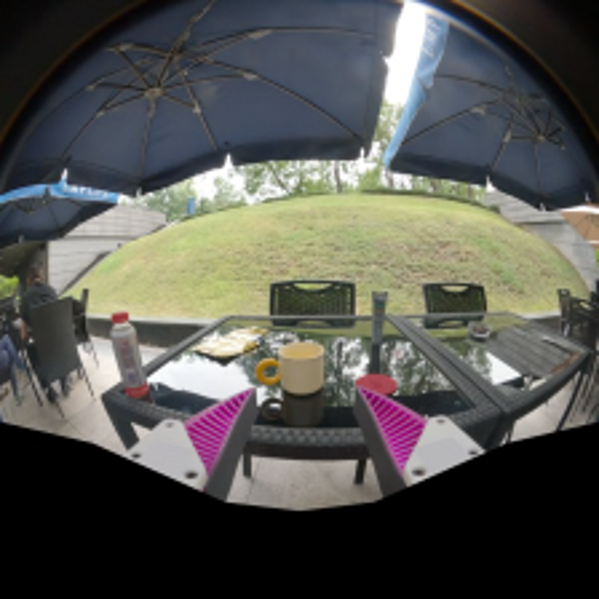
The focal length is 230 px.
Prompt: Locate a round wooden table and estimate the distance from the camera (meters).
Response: round wooden table not visible

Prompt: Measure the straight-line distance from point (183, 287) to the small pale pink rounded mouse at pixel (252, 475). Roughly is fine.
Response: not in the image

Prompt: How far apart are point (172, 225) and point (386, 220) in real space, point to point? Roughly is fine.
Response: 5.5 metres

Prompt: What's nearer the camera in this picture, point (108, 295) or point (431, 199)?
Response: point (108, 295)

